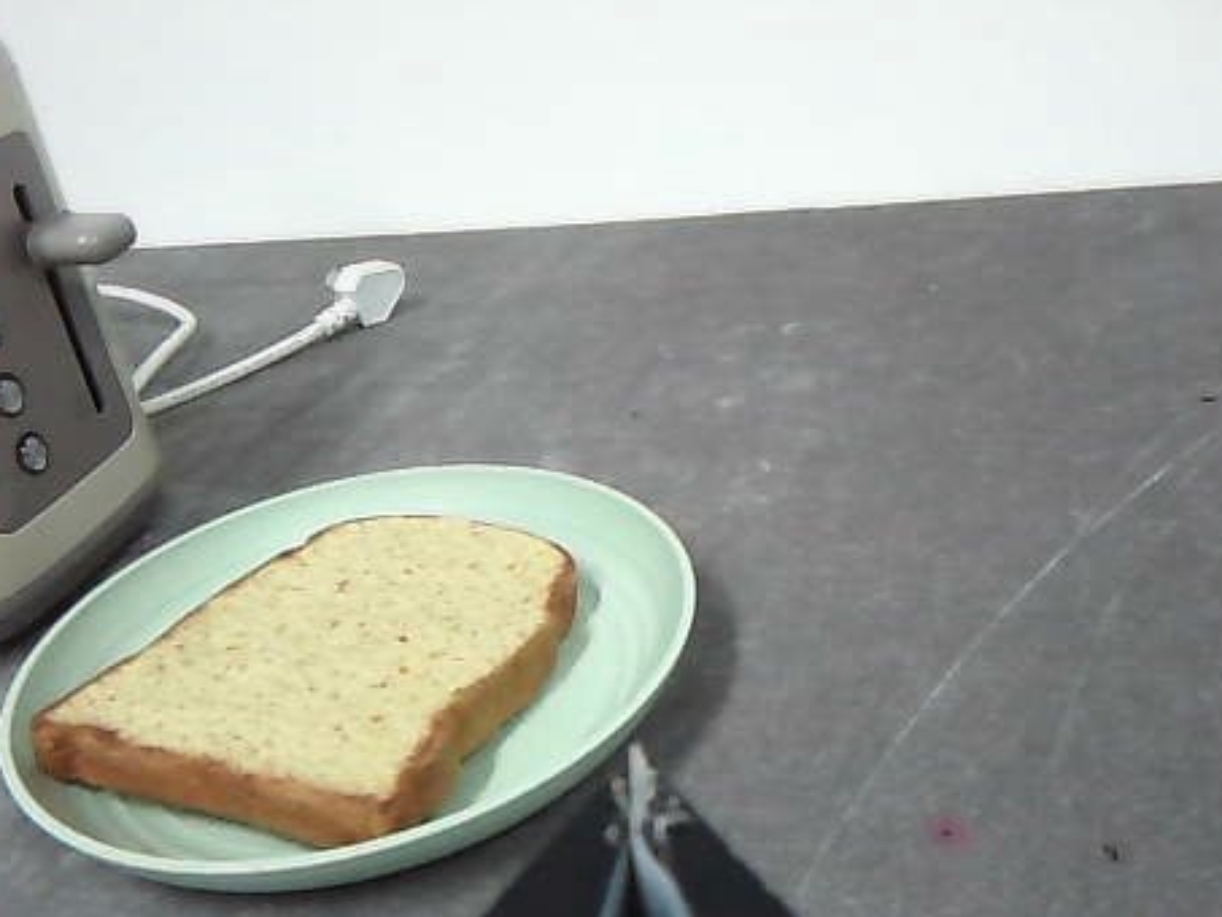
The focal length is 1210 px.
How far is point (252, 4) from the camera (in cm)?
72.3
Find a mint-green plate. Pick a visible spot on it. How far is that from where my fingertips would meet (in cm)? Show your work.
Where the fingertips would meet: pixel (635, 810), depth ≈ 13.4 cm
Mint-green plate: pixel (624, 645), depth ≈ 36.5 cm
Forward = object depth - fingertip depth = 36.5 - 13.4 = 23.1 cm
Right of the fingertips ≈ -0.4 cm
Down from the fingertips ≈ -0.5 cm
Distance = sqrt(forward^2 + right^2 + down^2) = sqrt(23.1^2 + (-0.4)^2 + (-0.5)^2) = 23.1 cm
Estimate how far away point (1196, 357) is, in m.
0.49
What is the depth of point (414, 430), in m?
0.53
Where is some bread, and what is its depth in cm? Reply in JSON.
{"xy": [311, 707], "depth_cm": 32.5}
